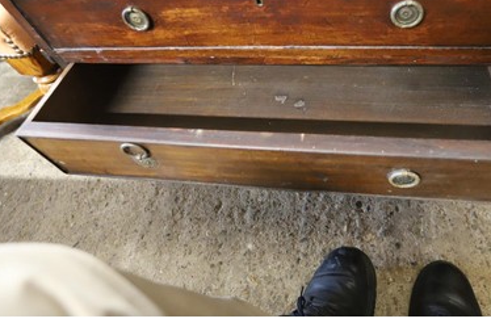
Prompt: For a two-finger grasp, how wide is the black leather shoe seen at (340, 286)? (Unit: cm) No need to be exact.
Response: 11 centimetres

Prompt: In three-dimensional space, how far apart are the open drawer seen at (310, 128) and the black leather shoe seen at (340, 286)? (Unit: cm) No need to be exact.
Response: 26 centimetres

